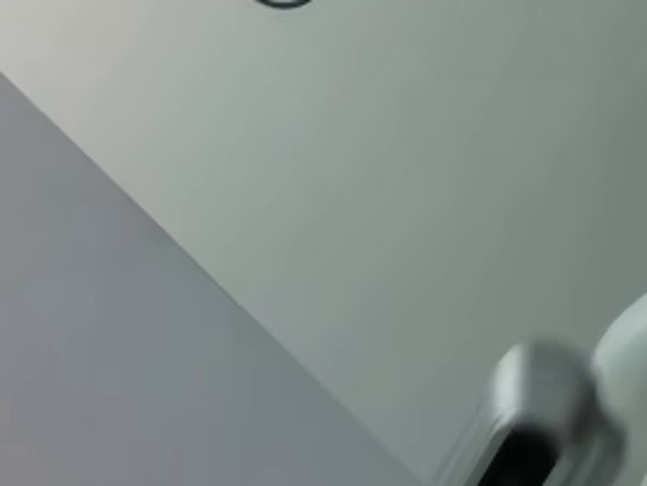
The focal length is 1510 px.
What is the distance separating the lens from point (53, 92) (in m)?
2.782

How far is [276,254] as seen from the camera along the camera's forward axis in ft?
9.084

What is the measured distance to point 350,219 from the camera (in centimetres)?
274.3

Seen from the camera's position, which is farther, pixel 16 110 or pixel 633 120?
pixel 633 120

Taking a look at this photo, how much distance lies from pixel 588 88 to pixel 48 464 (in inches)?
76.97

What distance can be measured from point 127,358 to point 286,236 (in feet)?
6.187

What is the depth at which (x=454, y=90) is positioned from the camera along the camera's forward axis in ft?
8.863

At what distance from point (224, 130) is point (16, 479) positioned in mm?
1915

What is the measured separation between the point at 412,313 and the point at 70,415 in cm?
189.6

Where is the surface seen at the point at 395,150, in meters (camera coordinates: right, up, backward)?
(0.130, 0.168, -2.722)

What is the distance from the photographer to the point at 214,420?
0.881 metres

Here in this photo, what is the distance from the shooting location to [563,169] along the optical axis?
269.2 centimetres

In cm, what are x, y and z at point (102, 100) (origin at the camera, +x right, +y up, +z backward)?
(-40.0, 26.0, -277.1)

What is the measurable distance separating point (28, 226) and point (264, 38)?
1883 millimetres

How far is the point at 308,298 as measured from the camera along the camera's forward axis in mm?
2770

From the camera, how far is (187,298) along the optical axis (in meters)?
0.885

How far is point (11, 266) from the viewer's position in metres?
0.875

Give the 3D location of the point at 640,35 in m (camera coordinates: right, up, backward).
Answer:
(0.566, 0.370, -2.657)

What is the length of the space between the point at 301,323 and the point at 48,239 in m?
1.908
